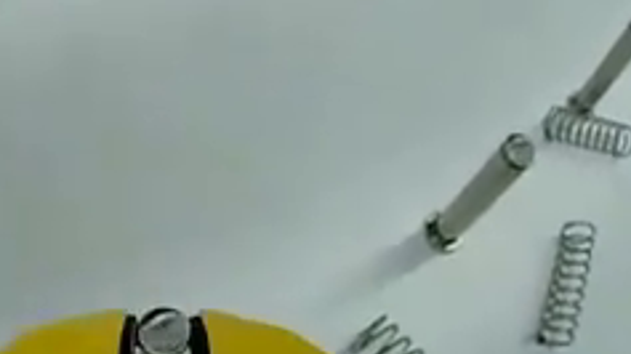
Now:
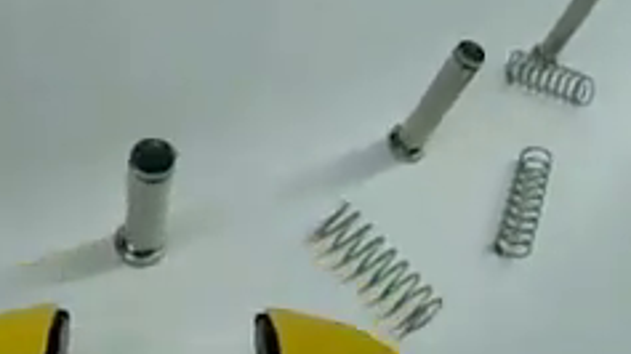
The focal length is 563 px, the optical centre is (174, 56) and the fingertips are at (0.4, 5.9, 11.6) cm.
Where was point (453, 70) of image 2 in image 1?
[499, 168]
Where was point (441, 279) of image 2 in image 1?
out of view
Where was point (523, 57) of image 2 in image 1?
[561, 112]
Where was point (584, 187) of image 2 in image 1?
[624, 252]
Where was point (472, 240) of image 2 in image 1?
[512, 332]
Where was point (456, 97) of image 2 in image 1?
[501, 192]
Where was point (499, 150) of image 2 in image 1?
[538, 224]
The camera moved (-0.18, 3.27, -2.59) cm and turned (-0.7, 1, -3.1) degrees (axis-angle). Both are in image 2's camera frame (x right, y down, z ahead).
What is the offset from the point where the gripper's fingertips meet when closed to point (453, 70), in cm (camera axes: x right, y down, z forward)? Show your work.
In image 1: (499, 168)
Lens distortion: too large to triangulate
Estimated depth ≈ 17.3 cm
Right of the camera ≈ 9.4 cm
Down from the camera ≈ 0.5 cm
From the fingertips = (right, down, depth) - fingertips = (9.4, 0.5, 17.3) - (0.4, 5.9, 11.6) = (9.0, -5.4, 5.7) cm
Between the fingers? no
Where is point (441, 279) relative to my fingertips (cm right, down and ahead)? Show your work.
In image 1: out of view, so can't triangulate
Estimated depth ≈ 17.5 cm
Right of the camera ≈ 9.6 cm
Down from the camera ≈ 8.1 cm
From the fingertips = (right, down, depth) - fingertips = (9.6, 8.1, 17.5) - (0.4, 5.9, 11.6) = (9.2, 2.2, 5.9) cm
Between the fingers? no
